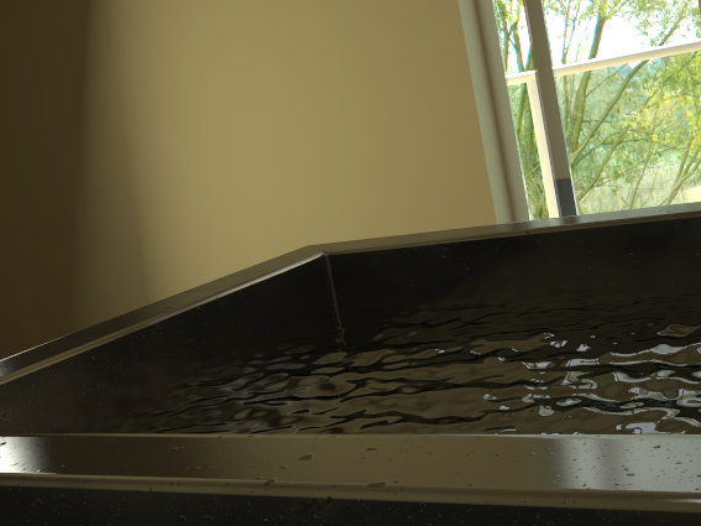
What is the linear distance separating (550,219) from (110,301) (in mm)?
3718

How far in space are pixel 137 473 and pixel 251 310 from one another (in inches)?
33.7

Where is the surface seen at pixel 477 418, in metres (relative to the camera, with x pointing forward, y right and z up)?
(1.14, 0.13, -0.16)

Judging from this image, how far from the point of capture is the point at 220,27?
4.47 m

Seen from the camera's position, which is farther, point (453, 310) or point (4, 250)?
point (4, 250)

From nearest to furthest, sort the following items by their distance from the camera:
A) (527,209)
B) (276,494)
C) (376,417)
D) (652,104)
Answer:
(276,494) < (376,417) < (652,104) < (527,209)

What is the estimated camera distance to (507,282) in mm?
1649

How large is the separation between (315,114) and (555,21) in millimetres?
998

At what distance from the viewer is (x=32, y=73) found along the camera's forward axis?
505 centimetres

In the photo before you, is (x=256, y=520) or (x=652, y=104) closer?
(x=256, y=520)

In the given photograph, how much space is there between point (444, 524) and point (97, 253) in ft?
15.2

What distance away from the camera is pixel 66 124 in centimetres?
501

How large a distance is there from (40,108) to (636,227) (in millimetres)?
4049

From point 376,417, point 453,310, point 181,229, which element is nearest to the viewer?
point 376,417

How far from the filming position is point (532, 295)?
64.3 inches

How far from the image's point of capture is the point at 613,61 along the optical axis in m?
3.89

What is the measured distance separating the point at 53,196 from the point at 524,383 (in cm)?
425

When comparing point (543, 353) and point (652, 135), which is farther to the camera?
point (652, 135)

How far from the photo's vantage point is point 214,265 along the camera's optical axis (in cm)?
475

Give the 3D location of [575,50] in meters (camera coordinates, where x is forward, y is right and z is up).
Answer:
(3.94, 0.81, 0.77)

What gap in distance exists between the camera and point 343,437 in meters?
0.76

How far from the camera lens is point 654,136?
3.87 m

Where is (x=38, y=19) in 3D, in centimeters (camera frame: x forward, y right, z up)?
(496, -144, 112)
